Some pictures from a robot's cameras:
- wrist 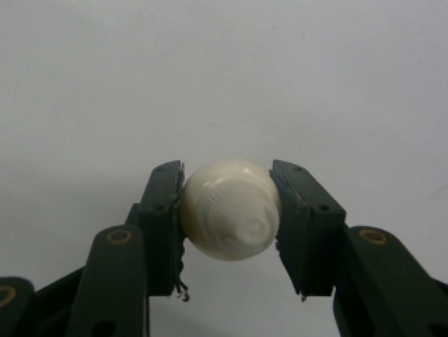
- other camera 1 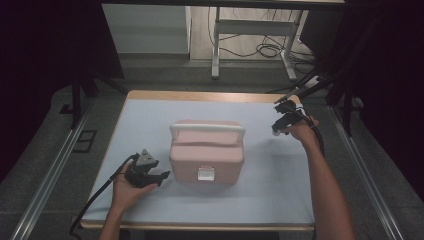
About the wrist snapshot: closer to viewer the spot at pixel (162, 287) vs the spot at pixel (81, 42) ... the spot at pixel (162, 287)
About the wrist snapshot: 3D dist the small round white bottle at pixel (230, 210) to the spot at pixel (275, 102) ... 12.9 centimeters
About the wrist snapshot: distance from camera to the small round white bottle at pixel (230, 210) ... 8.1 centimeters
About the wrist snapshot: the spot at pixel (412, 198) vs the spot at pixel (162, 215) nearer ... the spot at pixel (162, 215)
